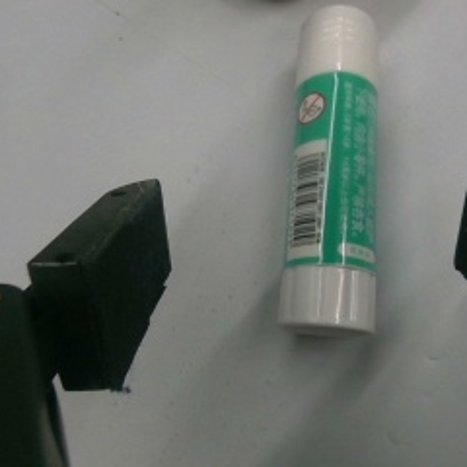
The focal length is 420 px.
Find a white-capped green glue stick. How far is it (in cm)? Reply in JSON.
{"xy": [327, 287], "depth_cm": 10.1}
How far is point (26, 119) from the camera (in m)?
0.164
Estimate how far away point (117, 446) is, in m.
0.119
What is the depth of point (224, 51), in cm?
16.1
